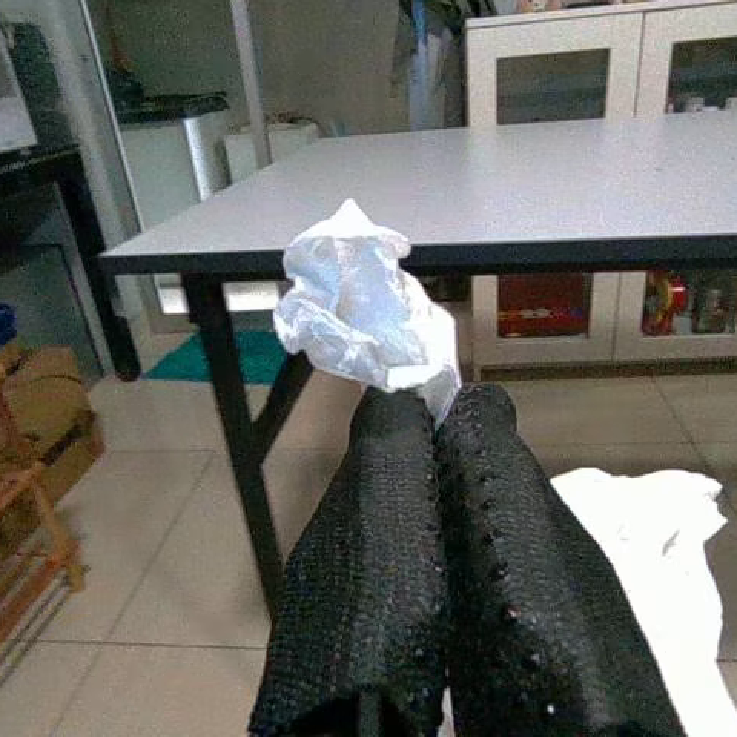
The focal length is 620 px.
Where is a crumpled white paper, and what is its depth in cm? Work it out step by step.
Location: (356, 307)
Endpoints: (283, 256), (456, 352)
Size in the image = √((456 − 283)² + (352 − 256)²) = 198 px
Physical size ≈ 3.2 cm
Depth = focal length × physical size / size in the image = 620 × 3.2 / 198 = 10.0 cm
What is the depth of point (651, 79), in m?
1.29
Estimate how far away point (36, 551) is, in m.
1.15
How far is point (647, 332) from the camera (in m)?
1.53
